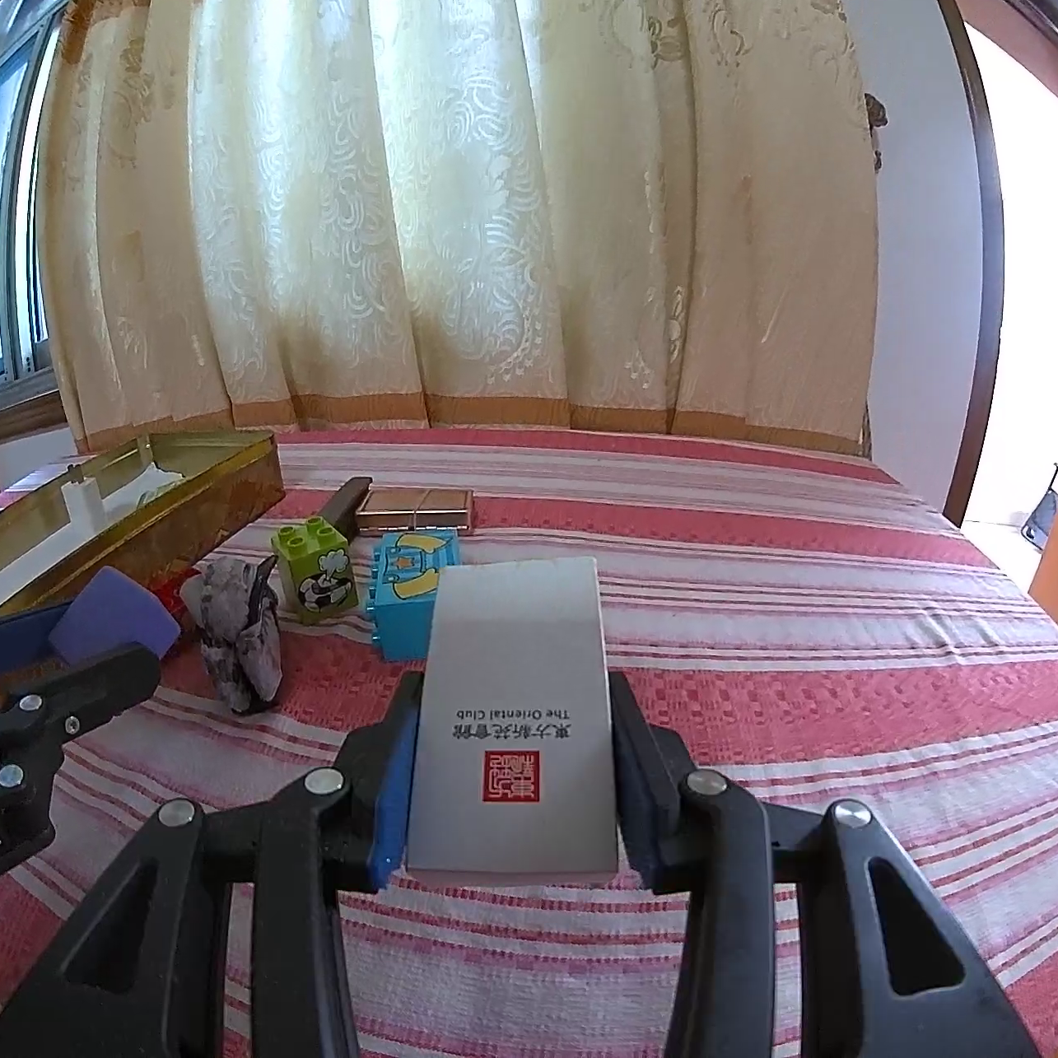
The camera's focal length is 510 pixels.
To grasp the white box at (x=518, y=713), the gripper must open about 39mm.
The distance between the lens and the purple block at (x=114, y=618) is 120mm.
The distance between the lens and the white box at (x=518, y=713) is 100mm.
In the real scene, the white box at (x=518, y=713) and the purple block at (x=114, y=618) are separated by 126mm, point to point.
